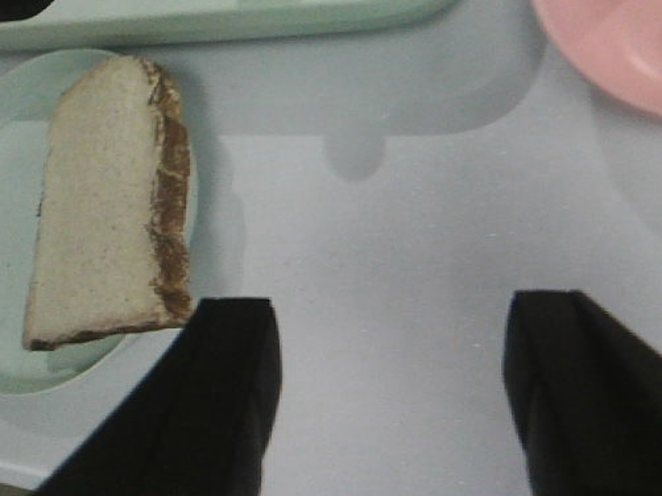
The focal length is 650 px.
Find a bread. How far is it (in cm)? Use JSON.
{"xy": [111, 259], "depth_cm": 29.4}
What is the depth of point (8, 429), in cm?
33.7
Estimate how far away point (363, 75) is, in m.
0.331
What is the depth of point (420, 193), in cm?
30.2
